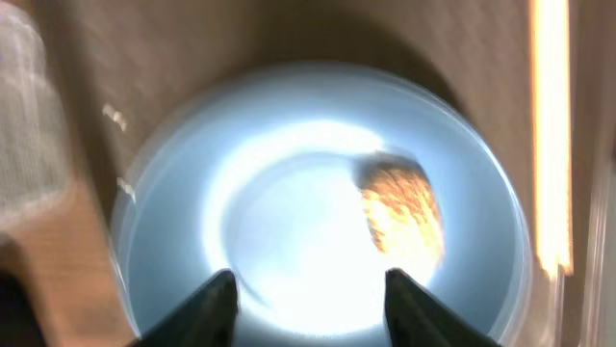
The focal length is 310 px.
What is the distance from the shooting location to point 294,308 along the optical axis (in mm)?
208

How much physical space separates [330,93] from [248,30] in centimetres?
5.6

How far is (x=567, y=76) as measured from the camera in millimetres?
174

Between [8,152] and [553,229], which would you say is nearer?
[8,152]

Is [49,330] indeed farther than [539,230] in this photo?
Yes

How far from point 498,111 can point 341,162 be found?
9.6cm

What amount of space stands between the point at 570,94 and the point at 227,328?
0.21 m

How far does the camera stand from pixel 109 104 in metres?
0.18

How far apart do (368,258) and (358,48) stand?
12.6 centimetres

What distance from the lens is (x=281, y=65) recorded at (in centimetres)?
17.4

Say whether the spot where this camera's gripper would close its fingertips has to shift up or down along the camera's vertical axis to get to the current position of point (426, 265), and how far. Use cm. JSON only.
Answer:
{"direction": "down", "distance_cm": 2.4}

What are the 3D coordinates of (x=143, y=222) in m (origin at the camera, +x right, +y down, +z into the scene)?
(-0.099, 0.028, 0.185)

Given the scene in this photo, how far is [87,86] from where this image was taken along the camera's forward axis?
0.569 ft

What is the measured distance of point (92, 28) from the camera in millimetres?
169

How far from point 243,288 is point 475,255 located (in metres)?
0.15

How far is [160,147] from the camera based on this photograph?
0.18 meters

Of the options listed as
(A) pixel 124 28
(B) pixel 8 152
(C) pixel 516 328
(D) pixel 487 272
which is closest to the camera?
(B) pixel 8 152

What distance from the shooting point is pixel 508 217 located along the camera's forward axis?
7.32 inches

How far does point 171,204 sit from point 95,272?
0.257ft

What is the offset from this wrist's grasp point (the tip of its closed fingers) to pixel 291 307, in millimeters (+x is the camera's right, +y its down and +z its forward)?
(-12, 56, 113)

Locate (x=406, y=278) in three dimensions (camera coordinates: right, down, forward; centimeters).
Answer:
(2.6, 2.8, 8.4)

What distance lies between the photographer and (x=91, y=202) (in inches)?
7.60

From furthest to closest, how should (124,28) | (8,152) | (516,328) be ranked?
(516,328)
(124,28)
(8,152)

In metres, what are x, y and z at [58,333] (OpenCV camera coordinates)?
(-0.177, 0.112, 0.217)

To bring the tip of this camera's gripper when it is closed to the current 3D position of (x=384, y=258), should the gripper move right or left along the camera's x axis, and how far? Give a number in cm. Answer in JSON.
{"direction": "right", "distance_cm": 4.8}

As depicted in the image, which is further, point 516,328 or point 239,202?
point 516,328

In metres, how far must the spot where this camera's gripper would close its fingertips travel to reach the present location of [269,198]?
0.10
